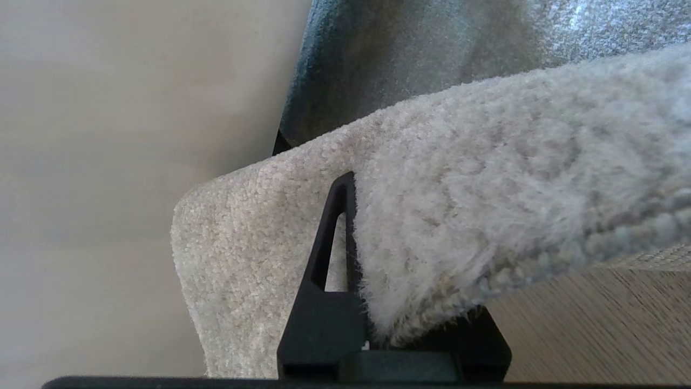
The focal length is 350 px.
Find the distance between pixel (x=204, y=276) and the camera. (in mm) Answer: 182 mm
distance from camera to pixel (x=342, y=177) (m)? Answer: 0.128 m
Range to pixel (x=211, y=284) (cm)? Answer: 17.8 cm
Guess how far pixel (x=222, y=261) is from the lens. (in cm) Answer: 17.3 cm
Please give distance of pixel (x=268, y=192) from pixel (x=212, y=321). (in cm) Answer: 7.7 cm
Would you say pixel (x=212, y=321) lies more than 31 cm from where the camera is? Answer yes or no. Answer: No
